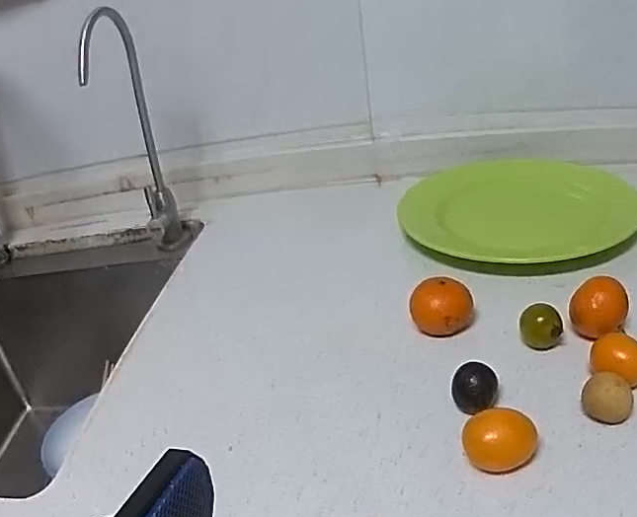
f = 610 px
How far is point (x=353, y=489) from where the picture was taken? Answer in millimetres. No need to be exact. Roughly 293 millimetres
In the actual world, point (x=353, y=489) is how far from point (x=176, y=35)? Answer in millimetres. No need to be exact. Roughly 538 millimetres
Distance of point (x=232, y=508) from camera < 200 millimetres? No
Looking at this photo, what's the depth of point (x=563, y=55)? Answer in millimetres. No need to be exact. Roughly 590 millimetres
Depth to point (x=176, y=35), please. Answer in millimetres. No need to be exact. Roughly 642 millimetres
